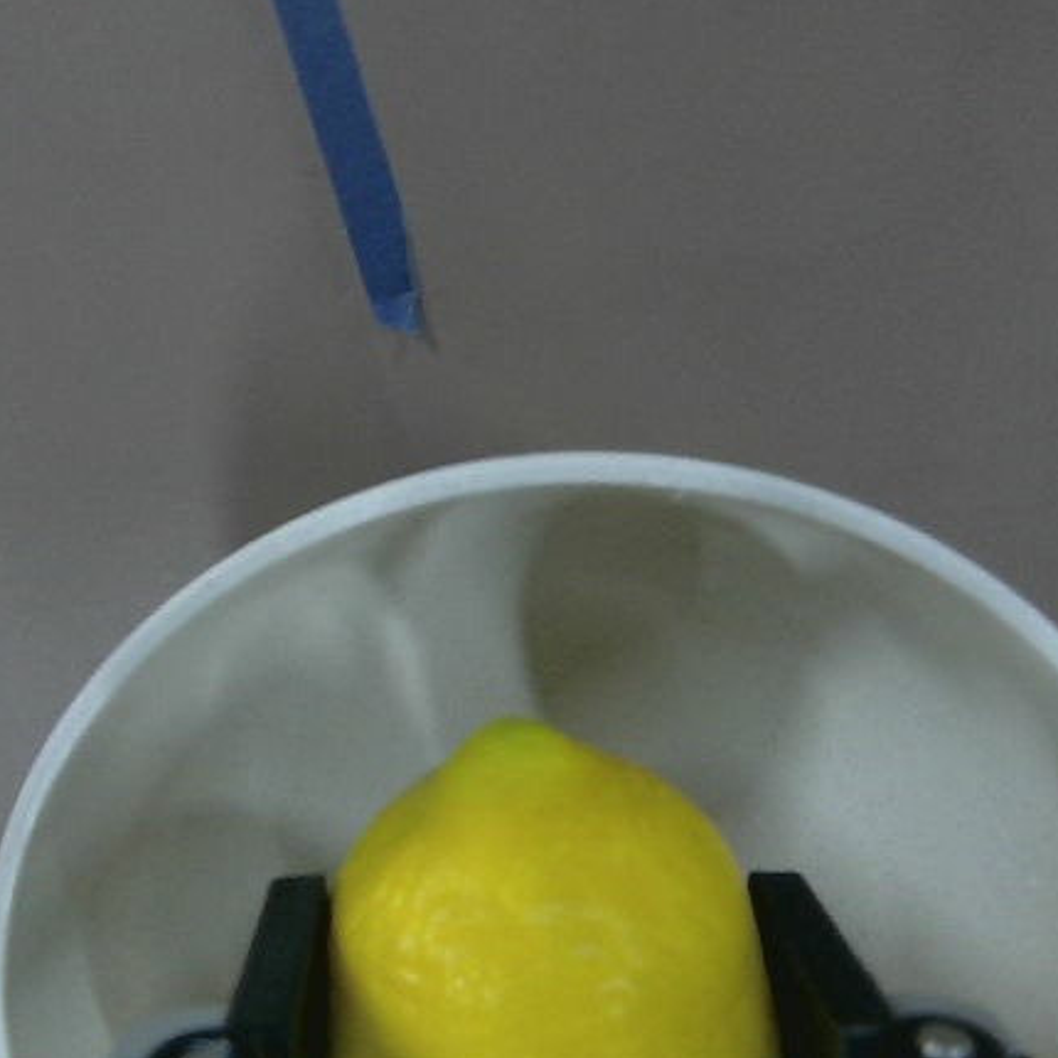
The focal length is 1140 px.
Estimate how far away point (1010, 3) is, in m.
0.173
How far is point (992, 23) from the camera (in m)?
0.174
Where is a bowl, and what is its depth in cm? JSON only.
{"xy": [884, 729], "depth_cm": 19.5}
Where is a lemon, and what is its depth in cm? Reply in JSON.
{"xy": [547, 950], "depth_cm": 12.4}
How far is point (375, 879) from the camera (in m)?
0.136
